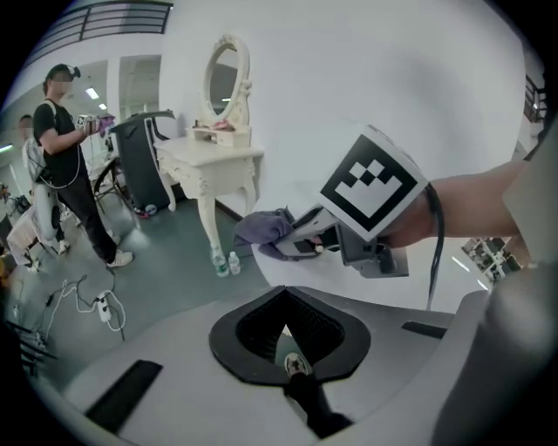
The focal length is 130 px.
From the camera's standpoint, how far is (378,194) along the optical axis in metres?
0.08

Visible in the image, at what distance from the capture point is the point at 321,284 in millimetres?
186

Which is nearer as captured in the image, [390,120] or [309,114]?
[390,120]

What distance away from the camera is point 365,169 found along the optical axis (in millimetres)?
80

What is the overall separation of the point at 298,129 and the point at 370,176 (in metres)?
0.68

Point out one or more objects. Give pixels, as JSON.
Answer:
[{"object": "oval mirror", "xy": [226, 74]}]

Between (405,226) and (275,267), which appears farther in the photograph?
(275,267)

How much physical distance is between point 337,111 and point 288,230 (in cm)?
61.4

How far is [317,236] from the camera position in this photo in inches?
5.67

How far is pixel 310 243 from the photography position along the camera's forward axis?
6.09 inches

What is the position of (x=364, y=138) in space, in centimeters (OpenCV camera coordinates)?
(5.5, -5.7, 7.2)

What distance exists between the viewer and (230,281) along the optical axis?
84.3 cm

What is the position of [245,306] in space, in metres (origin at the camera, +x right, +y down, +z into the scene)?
(-0.023, 0.051, 0.071)

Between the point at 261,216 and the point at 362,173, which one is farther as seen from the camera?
the point at 261,216

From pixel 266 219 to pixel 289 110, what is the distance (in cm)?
68.5

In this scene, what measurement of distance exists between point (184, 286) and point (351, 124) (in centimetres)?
135.5

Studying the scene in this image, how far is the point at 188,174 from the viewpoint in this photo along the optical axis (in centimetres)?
56.1

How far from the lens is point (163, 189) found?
3.870 feet
